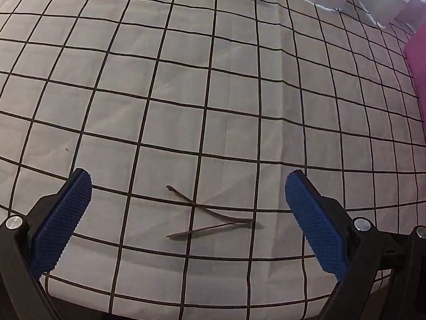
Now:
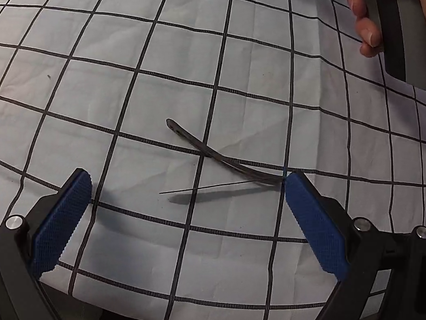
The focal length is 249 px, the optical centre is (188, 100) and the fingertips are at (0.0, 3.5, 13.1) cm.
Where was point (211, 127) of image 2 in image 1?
[199, 184]
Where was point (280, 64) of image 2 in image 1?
[249, 130]
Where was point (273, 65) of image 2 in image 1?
[244, 131]
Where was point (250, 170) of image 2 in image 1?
[228, 217]
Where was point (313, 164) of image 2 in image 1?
[276, 205]
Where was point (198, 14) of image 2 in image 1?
[183, 89]
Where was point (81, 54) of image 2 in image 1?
[90, 129]
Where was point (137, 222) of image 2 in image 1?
[150, 256]
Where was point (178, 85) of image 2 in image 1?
[172, 154]
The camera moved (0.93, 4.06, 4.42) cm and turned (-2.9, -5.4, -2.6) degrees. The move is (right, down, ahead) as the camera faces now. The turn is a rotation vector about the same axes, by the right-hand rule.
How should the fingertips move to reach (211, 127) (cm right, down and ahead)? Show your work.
Same point in image 1: (199, 184)
Lens distortion: too large to triangulate
Estimated depth: about 13.6 cm
Right of the camera = (x - centre x) * depth / focal length = (211 - 188) * 13.6 / 249 = 1.3 cm
Down from the camera = (y - centre y) * depth / focal length = (127 - 100) * 13.6 / 249 = 1.5 cm
Offset = (right, down, depth) - fingertips = (1.3, 1.5, 13.6) - (0.0, 3.5, 13.1) = (1.3, -2.0, 0.5) cm
Between the fingers? maybe
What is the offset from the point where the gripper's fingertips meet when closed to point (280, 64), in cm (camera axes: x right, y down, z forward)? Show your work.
Same point in image 1: (249, 130)
Lens distortion: small
With the camera's turn undone = (249, 130) rotated by (2.9, 5.4, 2.6) degrees = (273, 121)
Shift in y = 121 - 64 = 57 px
Pixels from centre = 121 - 100 = 21 px
Depth = (focal length * move down - pixels from centre * move ahead) / shift = (249 * 4.06 - 21 * 4.42) / 57 = (1010.94 - 92.82) / 57 = 918.12 / 57 = 16.1 cm
Right of the camera: about 6.3 cm
Down from the camera: about -2.4 cm
Offset = (right, down, depth) - fingertips = (6.3, -2.4, 16.1) - (0.0, 3.5, 13.1) = (6.3, -5.9, 3.0) cm
Between the fingers? no
